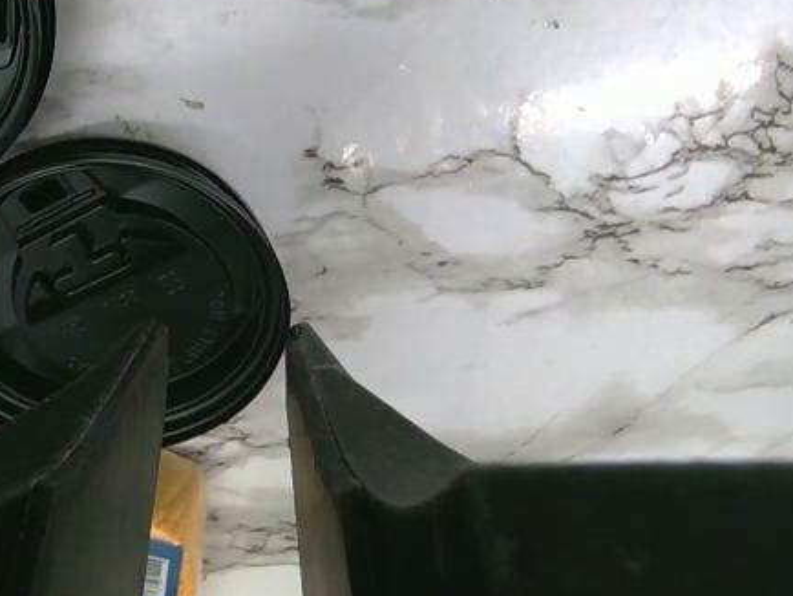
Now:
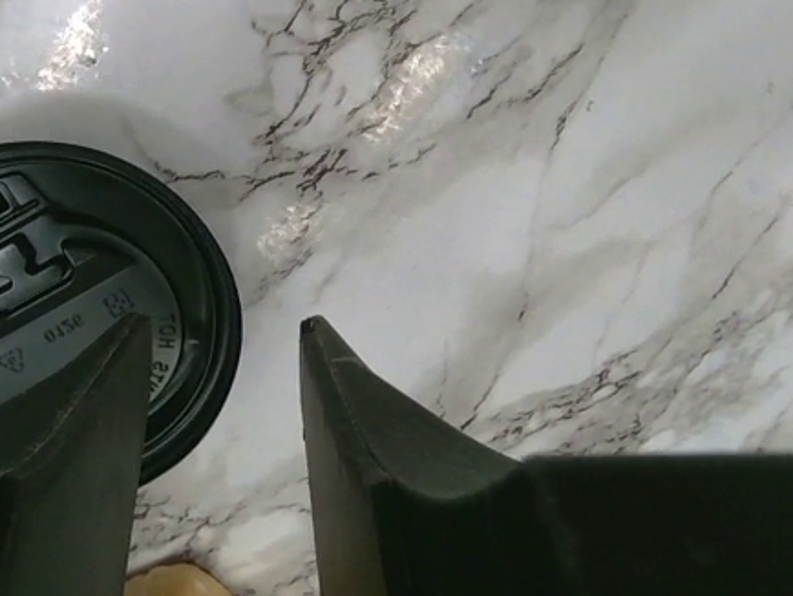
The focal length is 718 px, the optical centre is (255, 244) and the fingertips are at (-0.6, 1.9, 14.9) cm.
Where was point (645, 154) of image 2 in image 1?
out of view
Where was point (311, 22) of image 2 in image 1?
[710, 128]
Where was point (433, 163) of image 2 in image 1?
[677, 284]
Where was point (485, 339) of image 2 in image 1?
[581, 430]
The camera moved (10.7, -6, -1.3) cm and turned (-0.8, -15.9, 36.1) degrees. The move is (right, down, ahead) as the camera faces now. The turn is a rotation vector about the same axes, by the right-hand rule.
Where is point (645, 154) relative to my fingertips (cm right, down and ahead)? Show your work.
Match in image 1: out of view, so can't triangulate
Depth ~ 17.5 cm
Right of the camera = (x - centre x) * depth / focal length = (645 - 255) * 17.5 / 718 = 9.5 cm
Down from the camera = (y - centre y) * depth / focal length = (154 - 244) * 17.5 / 718 = -2.2 cm
From the fingertips = (right, down, depth) - fingertips = (9.5, -2.2, 17.5) - (-0.6, 1.9, 14.9) = (10.1, -4.1, 2.6) cm
Would the fingertips close on that exact spot? no
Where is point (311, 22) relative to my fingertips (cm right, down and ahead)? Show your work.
Match in image 1: (710, 128)
Lens distortion: small
With the camera's turn undone = (710, 128) rotated by (0.8, 15.9, -36.1) degrees = (829, -284)
Parallax in x = 829 - 311 = 518 px
Pixels from centre = 829 - 255 = 574 px
Depth = (focal length * move right - pixels from centre * move ahead) / parallax = (718 * 10.7 - 574 * (-1.3)) / 518 = (7682.6 - (-746.2)) / 518 = 8428.8 / 518 = 16.3 cm
Right of the camera = (x - centre x) * depth / focal length = (311 - 255) * 16.3 / 718 = 1.3 cm
Down from the camera = (y - centre y) * depth / focal length = (22 - 244) * 16.3 / 718 = -5.0 cm
From the fingertips = (right, down, depth) - fingertips = (1.3, -5.0, 16.3) - (-0.6, 1.9, 14.9) = (1.9, -6.9, 1.4) cm
Would the fingertips close on that exact spot? no
